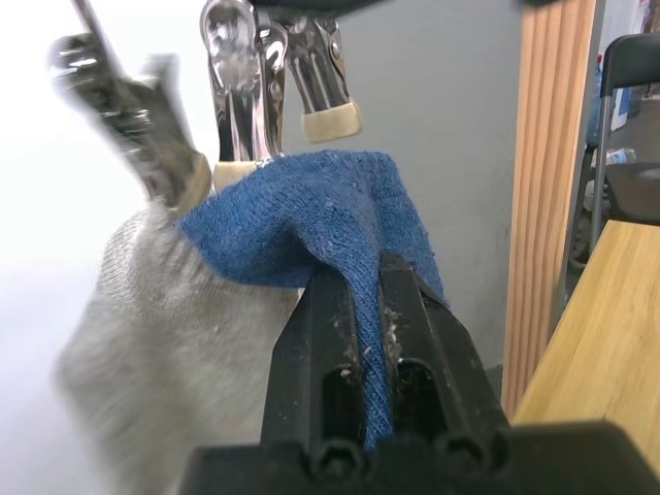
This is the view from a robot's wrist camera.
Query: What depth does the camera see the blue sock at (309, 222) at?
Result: About 3.4 inches
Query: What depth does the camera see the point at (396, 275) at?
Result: About 3.2 inches
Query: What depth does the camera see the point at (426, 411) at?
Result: About 2.5 inches
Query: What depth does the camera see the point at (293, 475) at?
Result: About 2.0 inches
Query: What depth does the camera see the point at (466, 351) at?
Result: About 2.7 inches
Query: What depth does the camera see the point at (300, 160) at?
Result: About 4.1 inches
